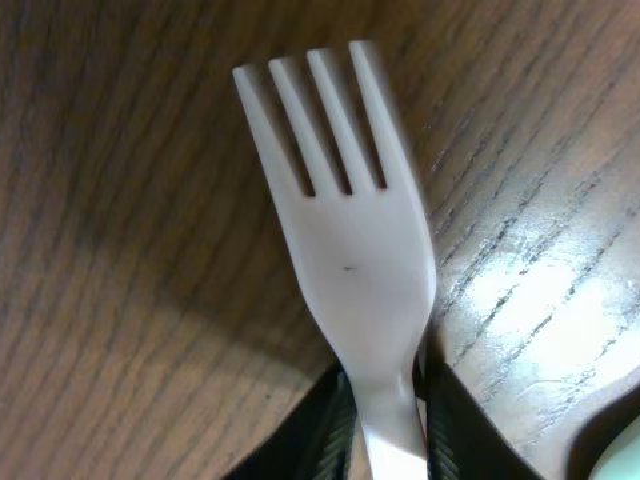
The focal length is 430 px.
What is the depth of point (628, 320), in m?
0.09
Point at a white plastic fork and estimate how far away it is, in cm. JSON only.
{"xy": [358, 234], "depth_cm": 7.8}
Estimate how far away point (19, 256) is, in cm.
8.3
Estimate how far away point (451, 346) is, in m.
0.09
